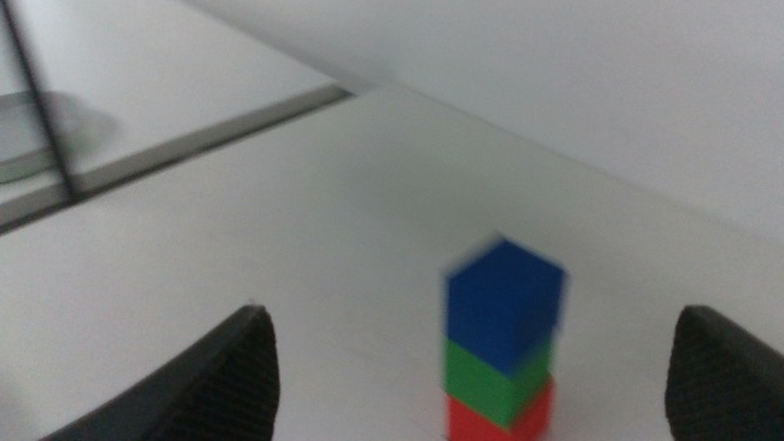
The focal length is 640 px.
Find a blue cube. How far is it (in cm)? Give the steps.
Position in the image: (502, 302)
Opposite edges: (470, 352), (534, 255)
Span in pixels = sqrt((534 - 470)^2 + (352 - 255)^2) = 116 px
Real span ≈ 6.4 cm
Distance = focal length * real span / span in pixels = 640 * 6.4 / 116 = 35.3 cm
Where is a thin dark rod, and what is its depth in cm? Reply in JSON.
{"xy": [26, 67], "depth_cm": 58.5}
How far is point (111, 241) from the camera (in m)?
0.600
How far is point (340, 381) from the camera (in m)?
0.473
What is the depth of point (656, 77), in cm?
61.0
